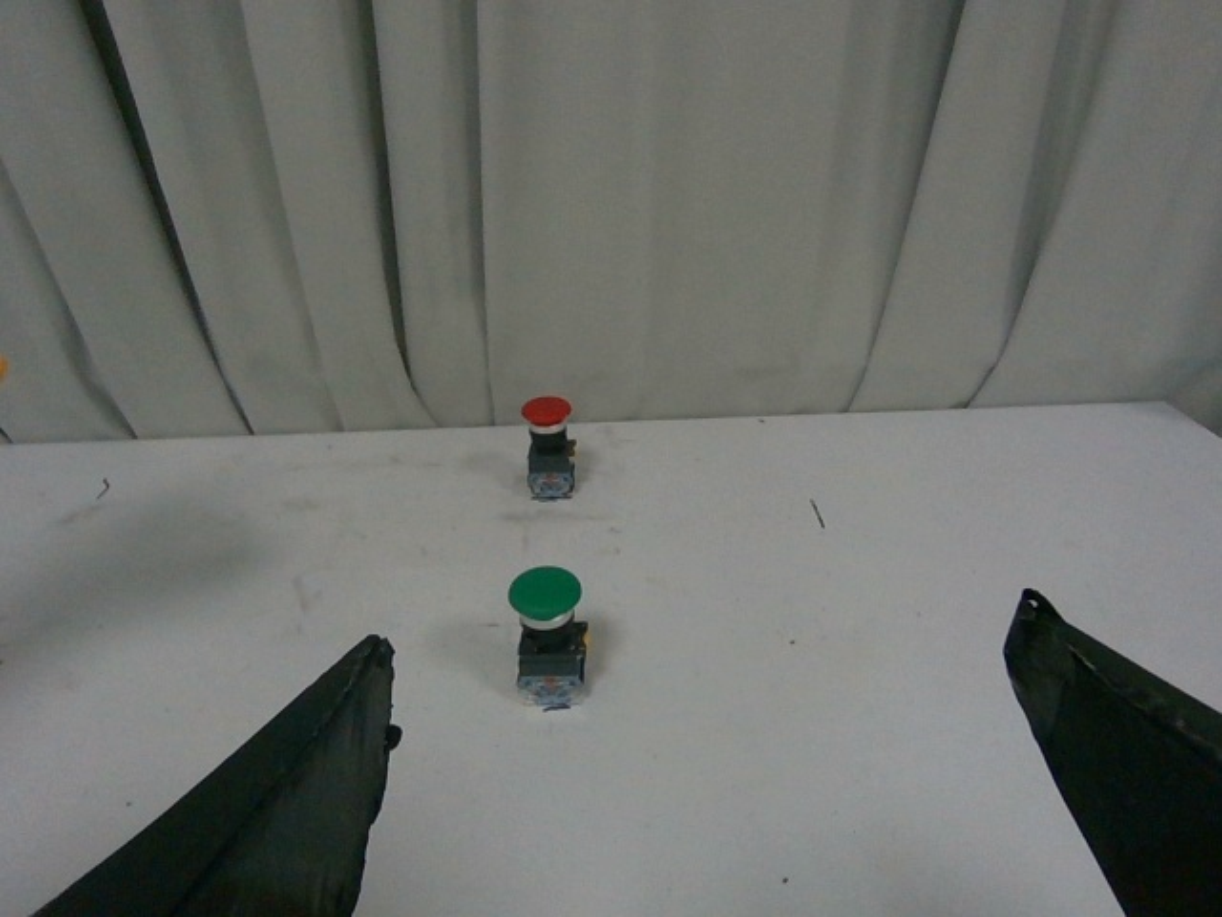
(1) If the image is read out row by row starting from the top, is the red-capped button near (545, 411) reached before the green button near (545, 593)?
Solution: Yes.
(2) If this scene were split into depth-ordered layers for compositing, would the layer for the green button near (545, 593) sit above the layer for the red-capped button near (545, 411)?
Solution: Yes.
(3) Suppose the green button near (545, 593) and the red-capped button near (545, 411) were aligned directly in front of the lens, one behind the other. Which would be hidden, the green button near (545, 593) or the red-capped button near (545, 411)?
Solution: The red-capped button.
